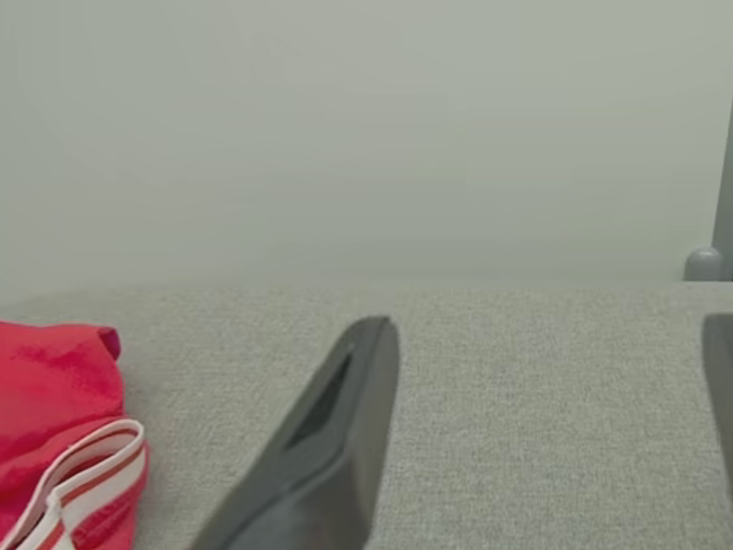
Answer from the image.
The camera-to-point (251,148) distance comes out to 31.8 in.
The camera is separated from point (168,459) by 14.0 in.
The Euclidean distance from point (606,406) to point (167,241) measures 24.4 in.
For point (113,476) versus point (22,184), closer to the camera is point (113,476).
